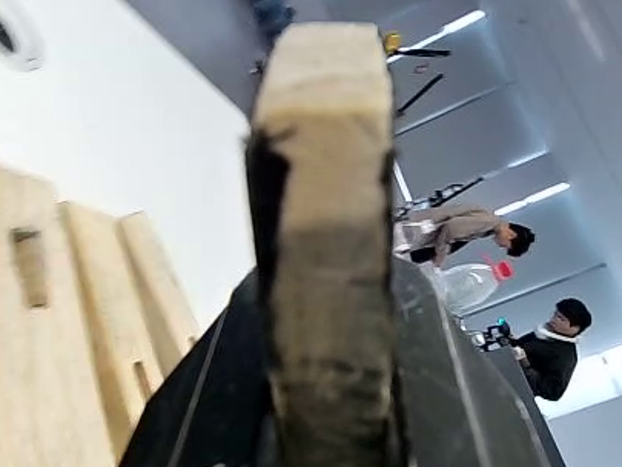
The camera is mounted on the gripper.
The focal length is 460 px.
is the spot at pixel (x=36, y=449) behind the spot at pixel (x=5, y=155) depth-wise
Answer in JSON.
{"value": false}
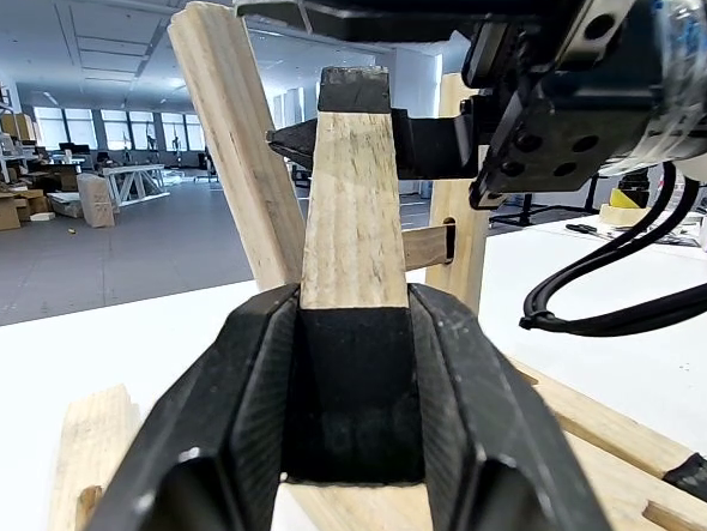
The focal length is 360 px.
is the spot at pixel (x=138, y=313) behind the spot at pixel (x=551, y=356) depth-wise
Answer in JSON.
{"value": true}
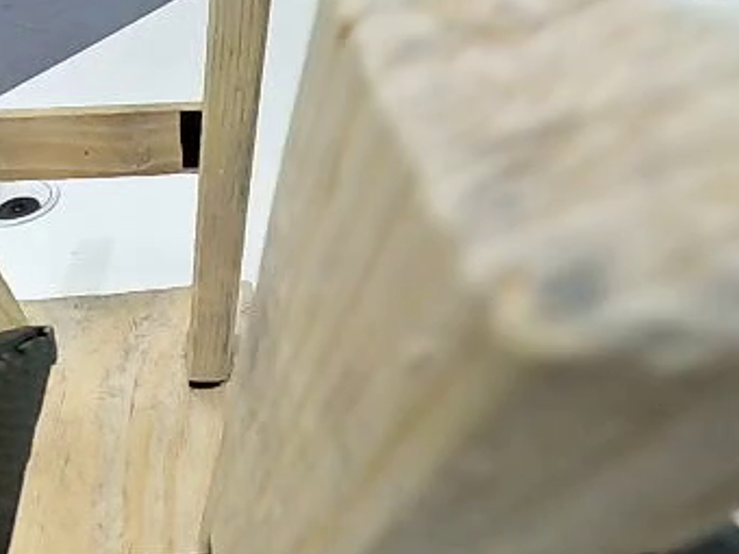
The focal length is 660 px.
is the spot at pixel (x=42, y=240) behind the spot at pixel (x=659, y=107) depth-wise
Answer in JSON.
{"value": true}
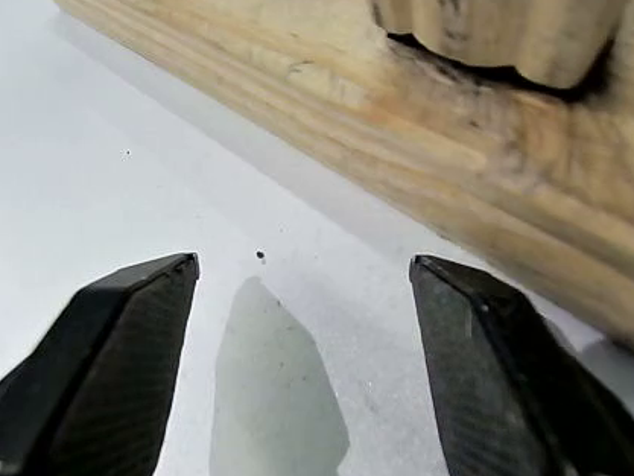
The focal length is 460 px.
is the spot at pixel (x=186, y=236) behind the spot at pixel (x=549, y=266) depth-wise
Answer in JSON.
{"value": true}
